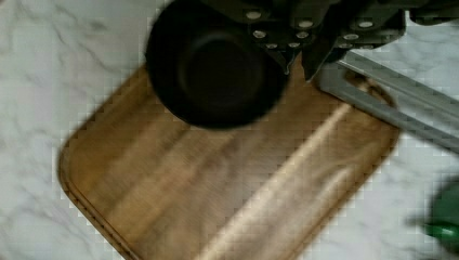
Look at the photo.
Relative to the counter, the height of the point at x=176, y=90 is 34 mm.
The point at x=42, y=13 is 0 mm above the counter.
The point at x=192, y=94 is 19 mm above the counter.
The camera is 452 mm above the counter.
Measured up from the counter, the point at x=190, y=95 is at 20 mm.
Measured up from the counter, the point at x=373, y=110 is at 21 mm.
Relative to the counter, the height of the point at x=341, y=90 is 26 mm.
